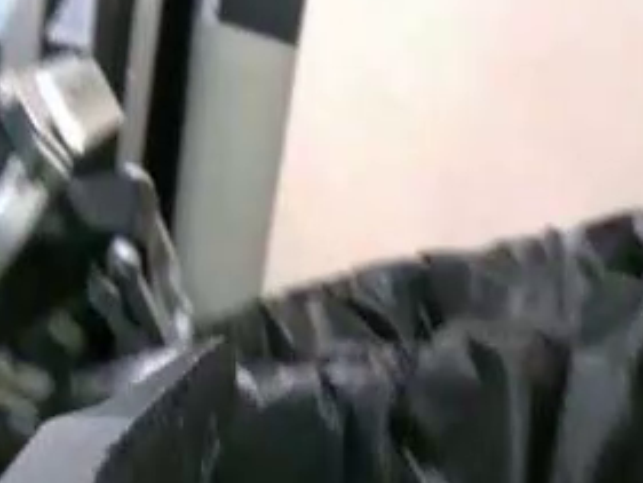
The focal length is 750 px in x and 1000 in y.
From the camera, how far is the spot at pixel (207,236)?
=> The depth is 111.8 cm.
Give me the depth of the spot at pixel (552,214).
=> I'd estimate 52.9 cm.
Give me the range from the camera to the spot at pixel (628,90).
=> Depth: 48.8 cm.
